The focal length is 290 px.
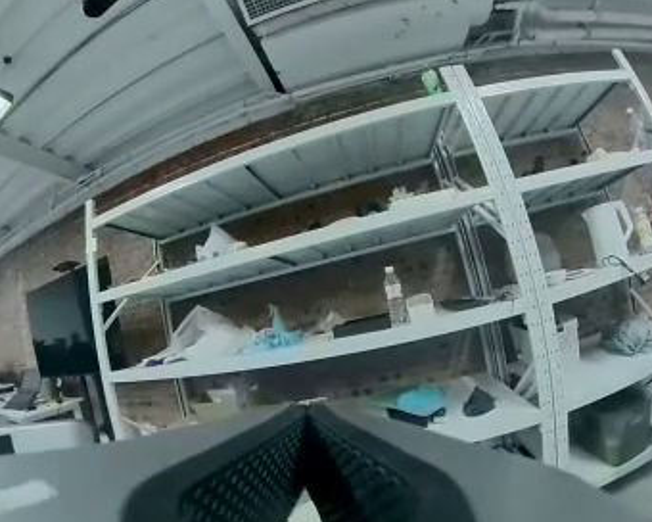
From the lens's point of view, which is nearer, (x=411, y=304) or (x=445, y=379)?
(x=411, y=304)

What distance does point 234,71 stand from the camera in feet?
5.632

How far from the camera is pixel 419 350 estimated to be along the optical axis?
1491mm

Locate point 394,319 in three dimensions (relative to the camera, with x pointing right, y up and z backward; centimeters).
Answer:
(24.9, -21.3, -103.5)

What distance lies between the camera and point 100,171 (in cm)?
193.8

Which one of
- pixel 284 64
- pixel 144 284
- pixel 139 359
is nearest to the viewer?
pixel 144 284

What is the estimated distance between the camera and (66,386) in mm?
1886

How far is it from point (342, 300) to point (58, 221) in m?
2.863

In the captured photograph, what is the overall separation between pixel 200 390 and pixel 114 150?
2.133 m

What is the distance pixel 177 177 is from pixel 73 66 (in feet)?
3.365

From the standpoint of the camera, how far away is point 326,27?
1.236 m

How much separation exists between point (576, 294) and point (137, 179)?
109.00 inches

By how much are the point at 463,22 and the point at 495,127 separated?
0.655 metres

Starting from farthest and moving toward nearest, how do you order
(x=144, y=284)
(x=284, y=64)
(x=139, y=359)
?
(x=139, y=359) > (x=284, y=64) > (x=144, y=284)

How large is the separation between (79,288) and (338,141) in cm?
179.1

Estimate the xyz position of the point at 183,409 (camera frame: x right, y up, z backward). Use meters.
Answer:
(-0.949, -1.003, -1.685)

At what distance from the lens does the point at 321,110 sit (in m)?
1.746

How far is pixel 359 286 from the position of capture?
1594 mm

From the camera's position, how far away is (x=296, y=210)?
5.571 ft

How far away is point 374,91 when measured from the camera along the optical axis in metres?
1.689

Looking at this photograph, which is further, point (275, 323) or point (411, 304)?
point (275, 323)

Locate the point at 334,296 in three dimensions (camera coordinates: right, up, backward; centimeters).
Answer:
(4.9, -19.9, -161.8)

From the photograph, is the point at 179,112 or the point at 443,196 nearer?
the point at 443,196
